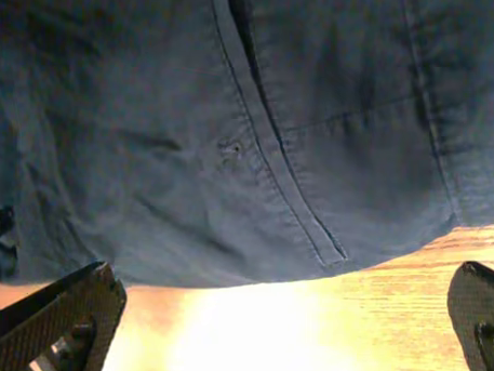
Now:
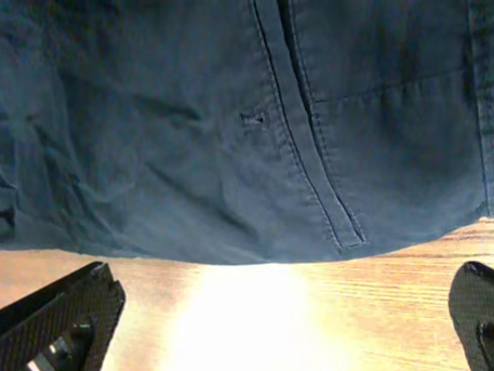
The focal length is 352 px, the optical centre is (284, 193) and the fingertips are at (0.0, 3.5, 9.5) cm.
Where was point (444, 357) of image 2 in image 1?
[438, 365]
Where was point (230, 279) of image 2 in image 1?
[227, 300]
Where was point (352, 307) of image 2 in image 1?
[346, 321]
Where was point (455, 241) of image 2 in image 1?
[437, 250]
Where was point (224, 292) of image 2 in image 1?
[220, 314]
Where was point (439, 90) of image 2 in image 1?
[396, 115]
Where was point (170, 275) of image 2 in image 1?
[166, 301]
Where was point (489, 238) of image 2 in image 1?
[468, 245]
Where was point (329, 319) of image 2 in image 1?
[324, 334]
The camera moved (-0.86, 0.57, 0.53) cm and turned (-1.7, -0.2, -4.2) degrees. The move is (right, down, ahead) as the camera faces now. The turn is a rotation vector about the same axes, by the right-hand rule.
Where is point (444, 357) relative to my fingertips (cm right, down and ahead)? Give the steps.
Same point in image 1: (438, 365)
Lens distortion: small
With the camera's turn undone = (438, 365) rotated by (1.7, 0.2, 4.2) degrees = (425, 363)
Disparity in x = 425 - 444 = -19 px
Pixels from centre = 425 - 284 = 141 px
Depth = (focal length * move right - pixels from centre * move ahead) / disparity = (352 * (-0.86) - 141 * 0.53) / (-19) = (-302.72 - 74.73) / (-19) = -377.45 / (-19) = 19.9 cm
Right of the camera: about 9.2 cm
Down from the camera: about 9.4 cm
Offset = (right, down, depth) - fingertips = (9.2, 9.4, 19.9) - (0.0, 3.5, 9.5) = (9.2, 5.9, 10.4) cm
If I closed now, would that point be between the fingertips? no
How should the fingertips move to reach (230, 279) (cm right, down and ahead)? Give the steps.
Same point in image 1: (227, 300)
Lens distortion: small
With the camera's turn undone = (227, 300) rotated by (1.7, 0.2, 4.2) degrees = (221, 284)
Disparity in x = 221 - 230 = -9 px, too small to triangulate
Depth: about 27.0 cm
Right of the camera = (x - centre x) * depth / focal length = (230 - 284) * 27.0 / 352 = -4.1 cm
Down from the camera = (y - centre y) * depth / focal length = (279 - 193) * 27.0 / 352 = 6.6 cm
Offset = (right, down, depth) - fingertips = (-4.1, 6.6, 27.0) - (0.0, 3.5, 9.5) = (-4.1, 3.1, 17.5) cm
If I closed now, would that point be between the fingertips? no
